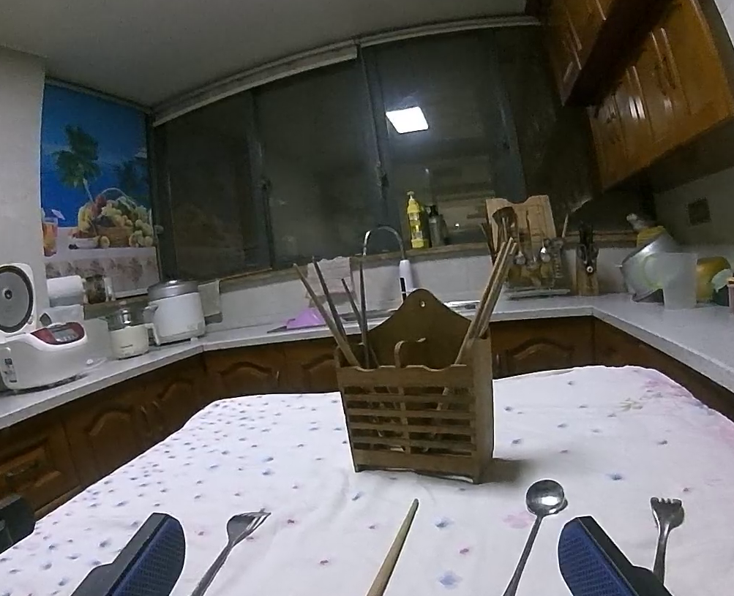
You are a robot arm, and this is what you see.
**Which is the more distant of the surface at 341,3 and the surface at 33,584?**
The surface at 341,3 sits farther back.

**farther from camera: the surface at 152,509 than the fork @ 209,575? Yes or no? Don't guess: give 'can't see it' if it isn't shown.**
Yes

**Find the wooden slatted utensil holder and give the pixel. Don't guess: give 'can't see it' if it isn't shown.**
418,409

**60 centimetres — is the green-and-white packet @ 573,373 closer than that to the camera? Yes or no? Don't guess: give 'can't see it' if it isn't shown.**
can't see it

